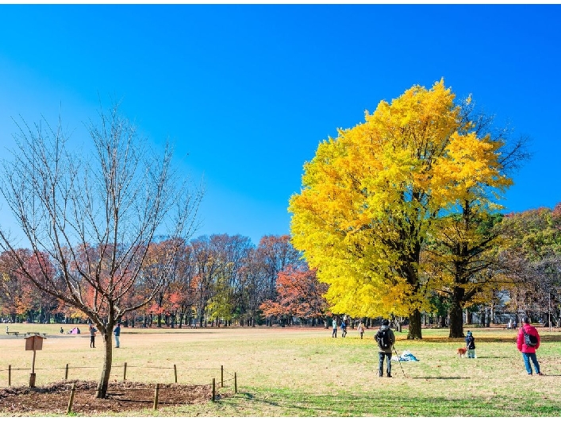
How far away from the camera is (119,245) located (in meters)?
12.8

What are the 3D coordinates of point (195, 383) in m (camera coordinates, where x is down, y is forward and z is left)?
(4.71, 13.44, 2.31)

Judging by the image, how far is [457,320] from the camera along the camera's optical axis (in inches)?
1165

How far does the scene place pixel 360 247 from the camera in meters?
26.6

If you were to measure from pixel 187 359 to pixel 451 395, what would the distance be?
42.1ft

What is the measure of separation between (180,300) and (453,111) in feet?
189

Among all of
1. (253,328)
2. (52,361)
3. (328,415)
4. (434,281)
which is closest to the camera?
(328,415)

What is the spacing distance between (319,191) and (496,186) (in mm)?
9240

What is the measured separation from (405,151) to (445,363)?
11336mm

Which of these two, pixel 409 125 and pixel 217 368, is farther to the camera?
pixel 409 125

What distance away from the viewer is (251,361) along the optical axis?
19064mm

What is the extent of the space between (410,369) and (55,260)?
10.6 metres

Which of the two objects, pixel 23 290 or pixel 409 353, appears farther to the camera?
pixel 23 290

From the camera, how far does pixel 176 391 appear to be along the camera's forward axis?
12.3 meters

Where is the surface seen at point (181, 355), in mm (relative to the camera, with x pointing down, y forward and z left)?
(6706, 22801, 4587)

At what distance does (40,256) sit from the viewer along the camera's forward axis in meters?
11.4

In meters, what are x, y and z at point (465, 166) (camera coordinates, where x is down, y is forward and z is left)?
(-2.15, 23.88, -9.04)

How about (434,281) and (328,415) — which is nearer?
(328,415)

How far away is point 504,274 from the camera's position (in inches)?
1186

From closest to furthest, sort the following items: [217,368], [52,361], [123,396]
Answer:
[123,396], [217,368], [52,361]

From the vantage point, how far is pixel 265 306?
75.4 m

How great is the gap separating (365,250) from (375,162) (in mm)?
4576

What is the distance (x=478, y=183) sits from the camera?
25623mm
